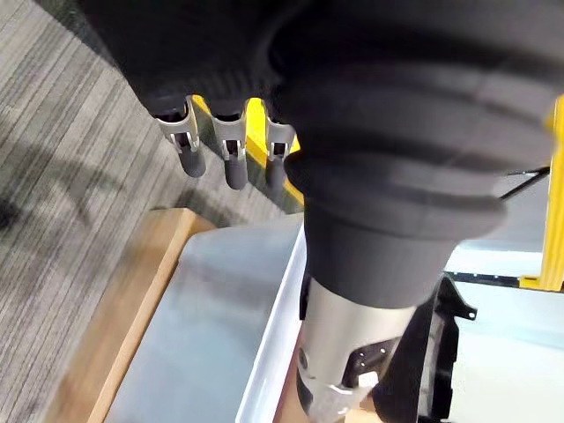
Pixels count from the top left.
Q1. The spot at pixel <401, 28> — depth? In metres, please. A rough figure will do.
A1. Close to 0.04m.

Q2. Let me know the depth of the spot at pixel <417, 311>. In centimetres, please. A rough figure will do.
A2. Its depth is about 20cm.

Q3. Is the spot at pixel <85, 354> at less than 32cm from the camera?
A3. no

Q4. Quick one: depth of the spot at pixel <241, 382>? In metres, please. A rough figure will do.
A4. It's roughly 0.24m from the lens.

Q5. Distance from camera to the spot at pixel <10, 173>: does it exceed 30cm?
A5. yes

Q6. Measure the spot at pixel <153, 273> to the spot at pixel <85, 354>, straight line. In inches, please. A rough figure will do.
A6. It comes to 8in.

